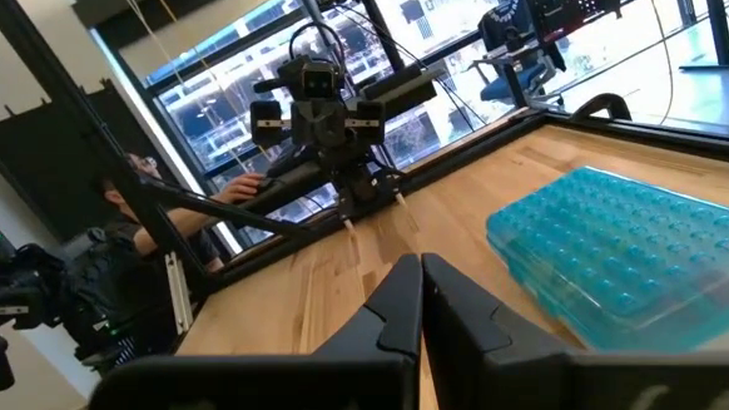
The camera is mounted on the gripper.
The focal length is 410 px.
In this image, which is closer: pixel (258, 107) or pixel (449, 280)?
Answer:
It looks like pixel (449, 280) is nearer.
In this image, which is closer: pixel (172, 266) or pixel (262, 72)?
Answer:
It looks like pixel (172, 266) is nearer.
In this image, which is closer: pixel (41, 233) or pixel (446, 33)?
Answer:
It looks like pixel (41, 233) is nearer.
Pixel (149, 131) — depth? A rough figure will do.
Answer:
Somewhere near 3.0 m.
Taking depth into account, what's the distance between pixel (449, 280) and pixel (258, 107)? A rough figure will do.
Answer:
I'd say 0.5 m.
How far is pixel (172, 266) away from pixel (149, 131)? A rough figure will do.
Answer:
Around 2.7 m.
